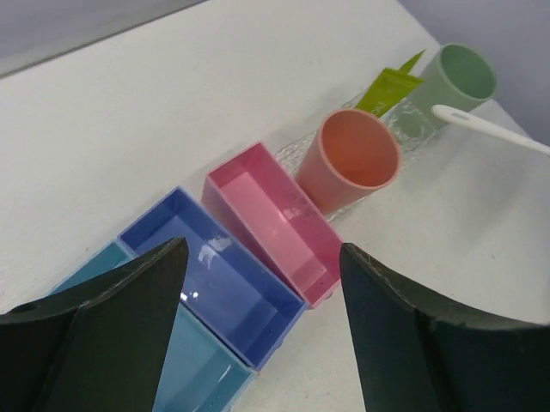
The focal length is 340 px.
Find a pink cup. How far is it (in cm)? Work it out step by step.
Location: (352, 160)
Endpoints: (307, 194), (384, 127)
Apparent size = √((384 - 307)² + (194 - 127)²) = 102 px
Real size ≈ 10.4 cm
Depth = focal length × real size / apparent size = 340 × 10.4 / 102 = 34.7 cm
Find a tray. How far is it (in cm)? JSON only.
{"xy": [249, 192], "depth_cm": 41.2}
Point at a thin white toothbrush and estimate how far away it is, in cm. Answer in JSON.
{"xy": [451, 115], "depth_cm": 35.4}
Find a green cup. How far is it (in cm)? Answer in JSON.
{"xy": [459, 77], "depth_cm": 45.4}
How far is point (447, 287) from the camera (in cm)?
45.2
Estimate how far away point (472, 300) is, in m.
0.455
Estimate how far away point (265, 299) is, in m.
0.375
